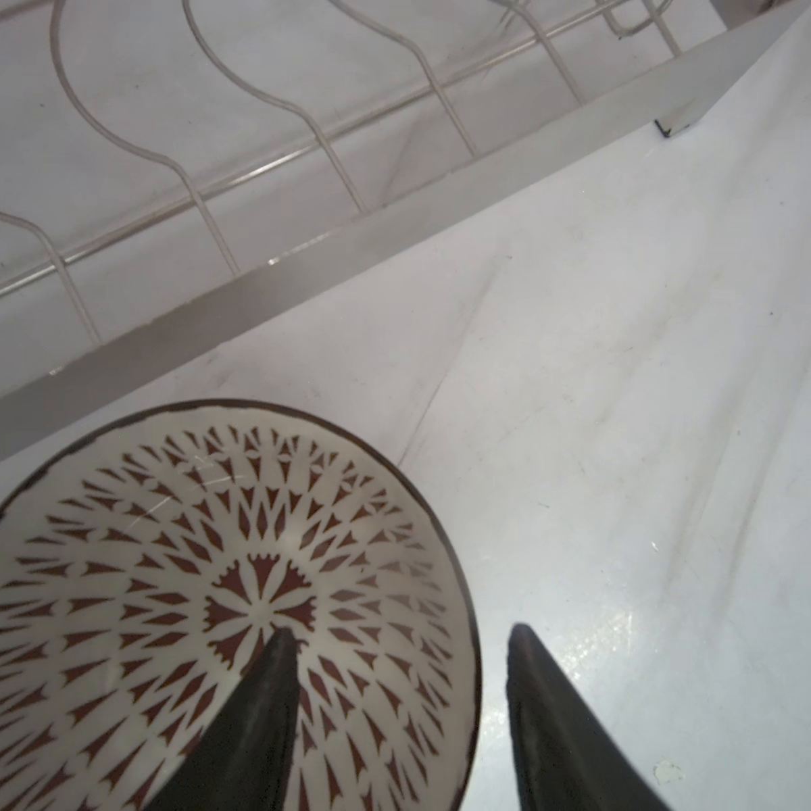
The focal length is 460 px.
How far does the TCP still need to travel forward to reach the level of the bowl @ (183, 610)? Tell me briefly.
Approx. 3.1 cm.
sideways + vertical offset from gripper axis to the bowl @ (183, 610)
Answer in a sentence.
The gripper should go 6.5 cm to the left and 2.6 cm down.
